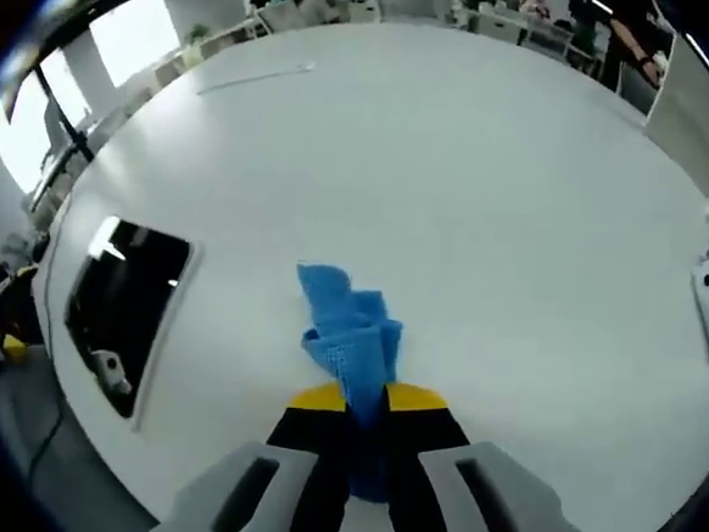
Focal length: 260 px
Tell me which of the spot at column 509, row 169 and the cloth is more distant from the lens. The spot at column 509, row 169.
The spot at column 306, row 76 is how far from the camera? About 0.325 meters.
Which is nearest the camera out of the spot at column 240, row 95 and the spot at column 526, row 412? The spot at column 526, row 412.
